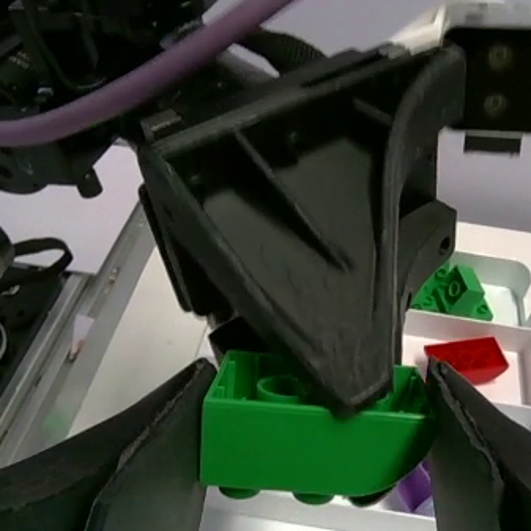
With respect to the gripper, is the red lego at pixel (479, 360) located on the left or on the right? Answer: right
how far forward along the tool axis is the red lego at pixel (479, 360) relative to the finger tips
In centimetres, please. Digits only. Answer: 19.9
